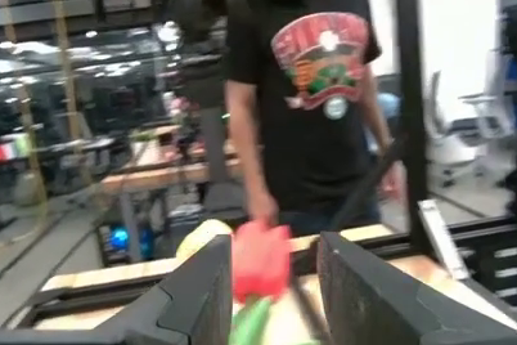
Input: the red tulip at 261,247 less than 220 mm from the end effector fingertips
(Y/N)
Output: Y
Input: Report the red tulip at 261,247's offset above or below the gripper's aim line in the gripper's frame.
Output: down 59 mm
